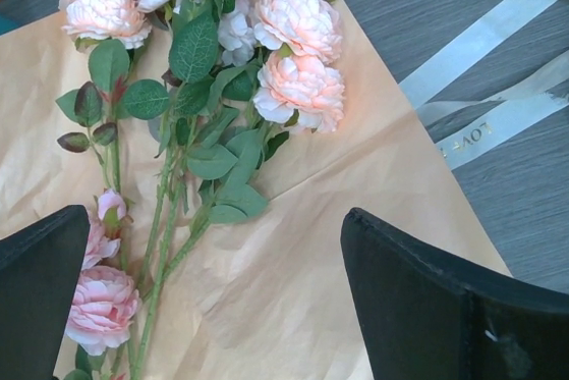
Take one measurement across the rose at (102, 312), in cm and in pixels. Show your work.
True size: about 6.7 cm
Opposite edges: (89, 353), (116, 269)
Apparent size = sqrt((116 - 89)^2 + (353 - 269)^2) = 88 px
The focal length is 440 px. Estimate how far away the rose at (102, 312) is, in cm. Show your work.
Distance from the camera = focal length * true size / apparent size = 440 * 6.7 / 88 = 33.5 cm
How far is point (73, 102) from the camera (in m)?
0.381
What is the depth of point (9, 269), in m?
0.096
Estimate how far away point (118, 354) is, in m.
0.375
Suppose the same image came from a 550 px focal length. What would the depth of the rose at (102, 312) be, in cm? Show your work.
Distance from the camera = focal length * true size / apparent size = 550 * 6.7 / 88 = 41.9 cm
